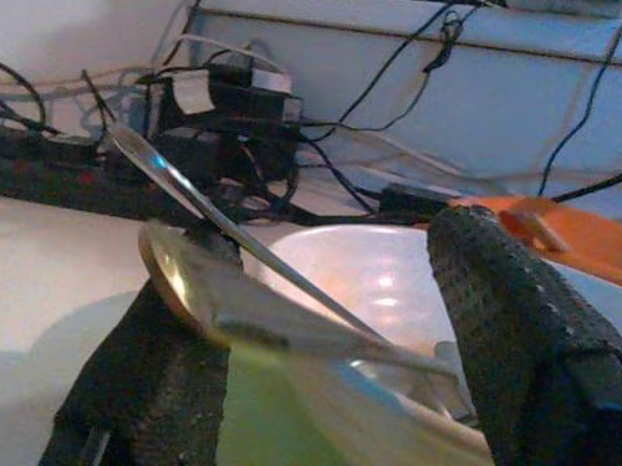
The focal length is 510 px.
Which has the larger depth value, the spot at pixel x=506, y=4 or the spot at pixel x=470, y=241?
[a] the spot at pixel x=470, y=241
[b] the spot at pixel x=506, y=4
b
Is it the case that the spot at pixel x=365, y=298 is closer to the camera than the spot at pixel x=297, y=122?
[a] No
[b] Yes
b
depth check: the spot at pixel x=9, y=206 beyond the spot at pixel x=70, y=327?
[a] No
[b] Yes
b
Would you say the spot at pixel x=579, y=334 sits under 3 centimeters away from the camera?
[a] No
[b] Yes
a
